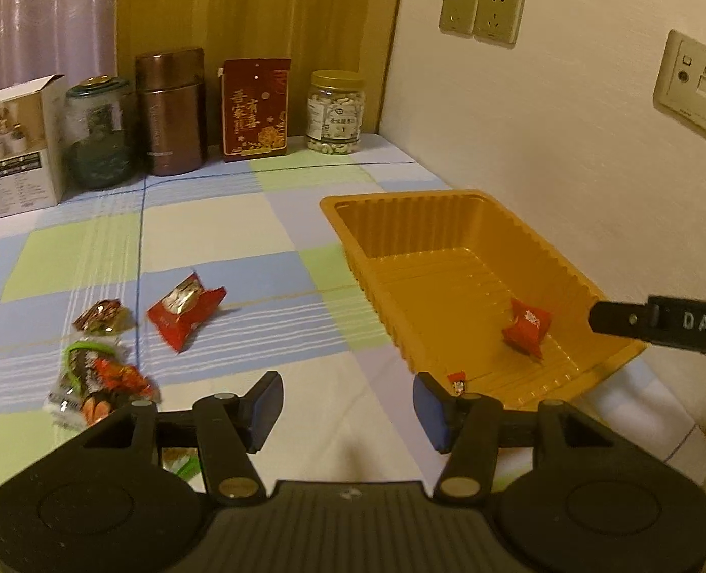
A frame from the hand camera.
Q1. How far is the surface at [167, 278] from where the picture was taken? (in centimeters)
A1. 35.1 centimeters

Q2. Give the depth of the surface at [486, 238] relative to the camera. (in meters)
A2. 0.423 meters

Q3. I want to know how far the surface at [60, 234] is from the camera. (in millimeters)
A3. 381 millimeters

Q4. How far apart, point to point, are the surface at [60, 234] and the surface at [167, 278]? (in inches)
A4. 8.0 inches

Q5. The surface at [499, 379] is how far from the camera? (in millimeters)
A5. 299 millimeters

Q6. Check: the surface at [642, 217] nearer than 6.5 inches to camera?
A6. Nope

